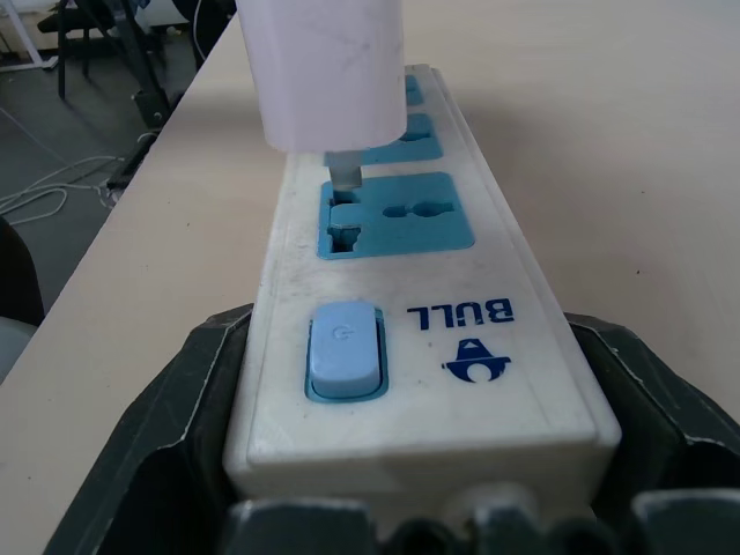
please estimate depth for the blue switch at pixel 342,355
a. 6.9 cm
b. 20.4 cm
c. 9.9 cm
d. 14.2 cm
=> a
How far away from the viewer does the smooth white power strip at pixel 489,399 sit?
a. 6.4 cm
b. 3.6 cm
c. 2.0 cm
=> a
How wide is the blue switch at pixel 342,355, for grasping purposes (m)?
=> 0.011 m
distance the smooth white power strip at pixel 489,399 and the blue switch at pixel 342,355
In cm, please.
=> 2.2 cm
